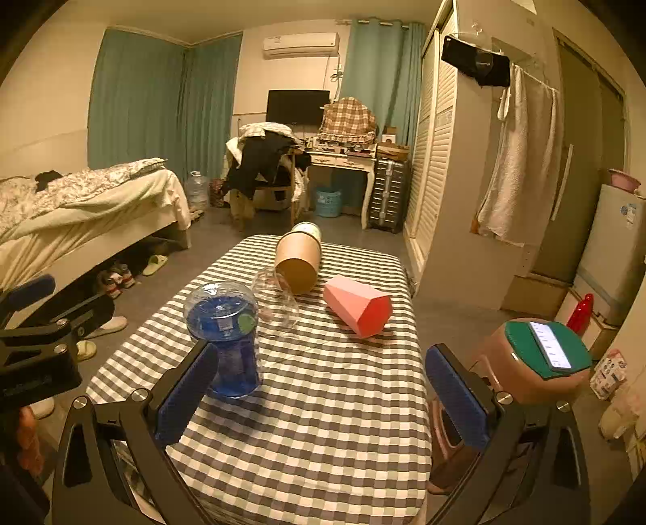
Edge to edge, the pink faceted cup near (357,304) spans sixty-two millimetres.
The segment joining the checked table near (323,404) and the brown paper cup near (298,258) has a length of two hundred twenty-six millimetres.
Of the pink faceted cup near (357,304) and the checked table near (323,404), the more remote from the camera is the pink faceted cup.
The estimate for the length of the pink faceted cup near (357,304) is one hundred eight millimetres.
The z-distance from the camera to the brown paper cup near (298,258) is three hundred ninety-two millimetres.
